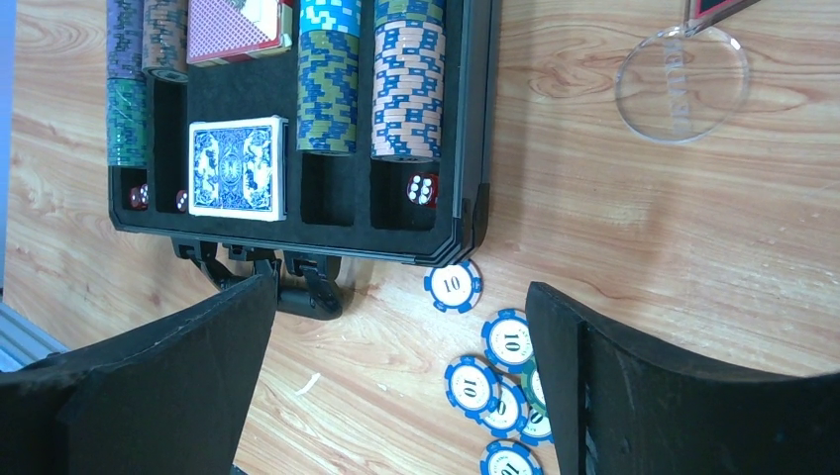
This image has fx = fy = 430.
[INFO] left/right shift for the dice at (x=421, y=190): 0.9cm right.
[INFO] the blue card deck lateral position vs fingertips: 11.3cm left.
[INFO] camera-to-dice at (x=421, y=190) distance: 23.5cm.
[INFO] the blue card deck distance along gripper axis: 14.1cm.
